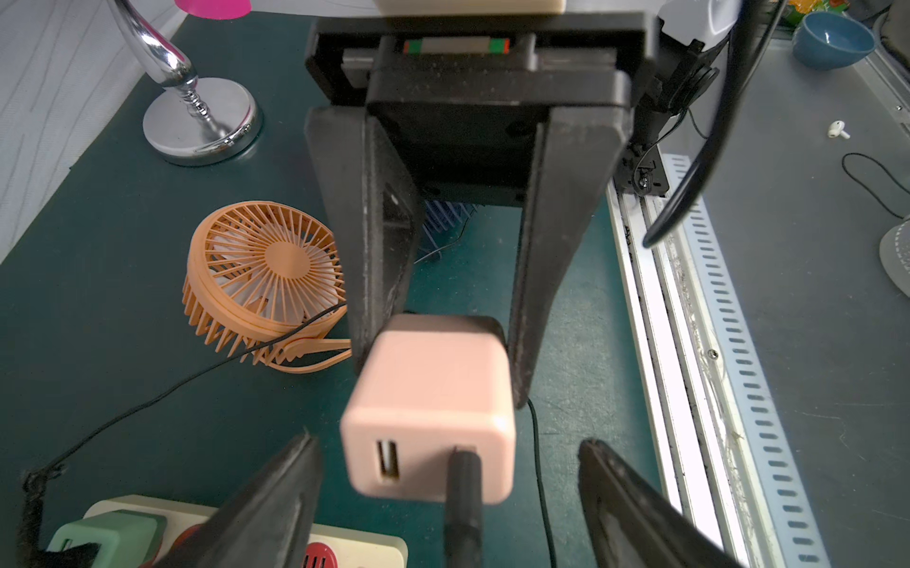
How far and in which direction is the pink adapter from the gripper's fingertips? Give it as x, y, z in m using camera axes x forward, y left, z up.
(-0.018, 0.004, 0.024)
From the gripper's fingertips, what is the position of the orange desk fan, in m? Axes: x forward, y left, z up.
(0.158, 0.146, 0.048)
